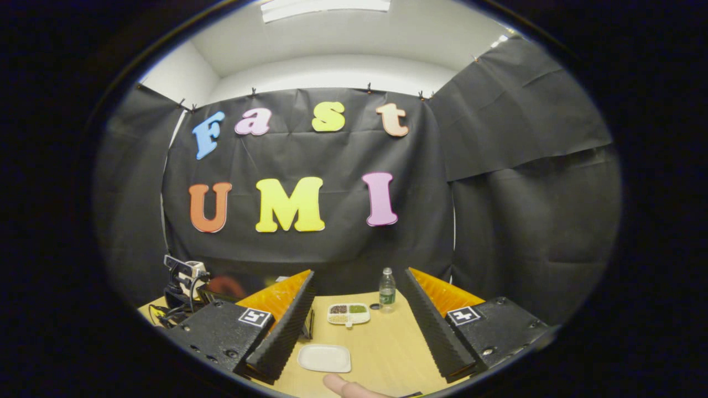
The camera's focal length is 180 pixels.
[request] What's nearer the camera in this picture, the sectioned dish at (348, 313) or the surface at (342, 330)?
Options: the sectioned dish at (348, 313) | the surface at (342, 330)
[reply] the surface at (342, 330)
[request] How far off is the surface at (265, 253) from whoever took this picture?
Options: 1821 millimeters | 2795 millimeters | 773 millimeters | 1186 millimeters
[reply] 773 millimeters
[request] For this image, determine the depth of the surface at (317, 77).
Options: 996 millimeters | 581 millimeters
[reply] 996 millimeters
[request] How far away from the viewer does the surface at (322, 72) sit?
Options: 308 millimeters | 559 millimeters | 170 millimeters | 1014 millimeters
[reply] 1014 millimeters
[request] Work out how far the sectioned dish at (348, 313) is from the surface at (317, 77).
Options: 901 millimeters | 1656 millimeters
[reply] 1656 millimeters
